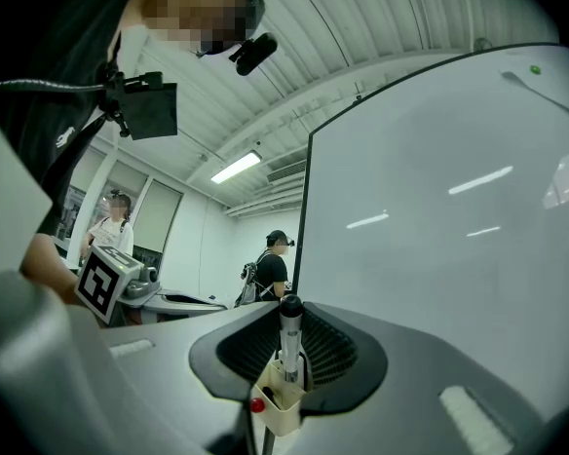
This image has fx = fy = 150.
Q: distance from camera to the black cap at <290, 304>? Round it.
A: Roughly 4 in
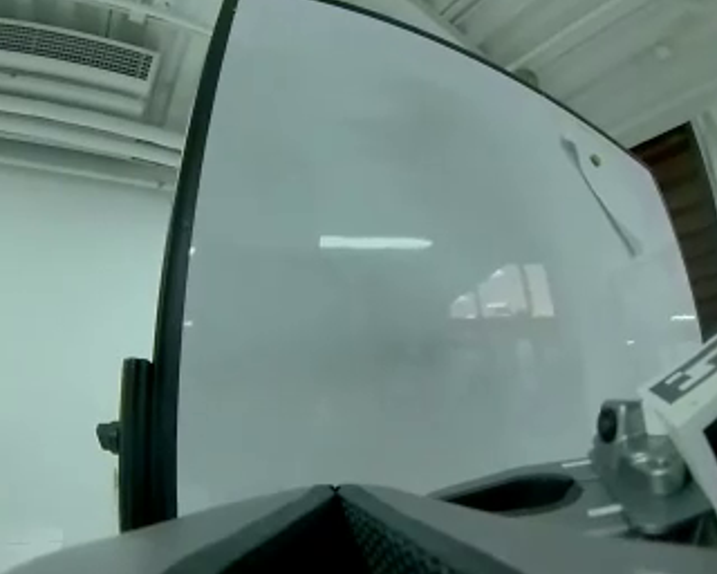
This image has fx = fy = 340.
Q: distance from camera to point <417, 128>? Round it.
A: Roughly 17 in
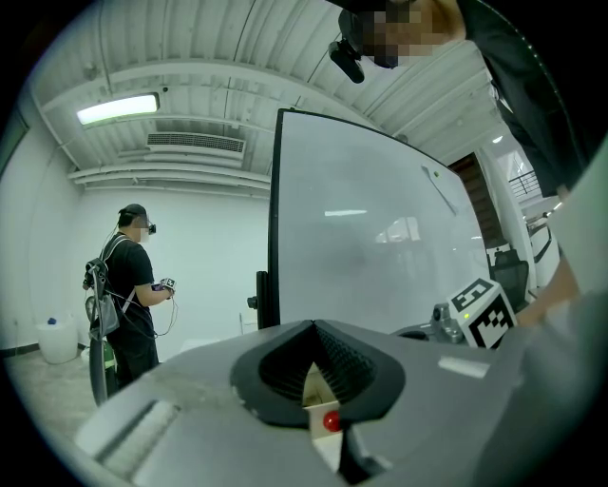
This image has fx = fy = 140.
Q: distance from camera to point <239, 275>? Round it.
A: Roughly 73 in
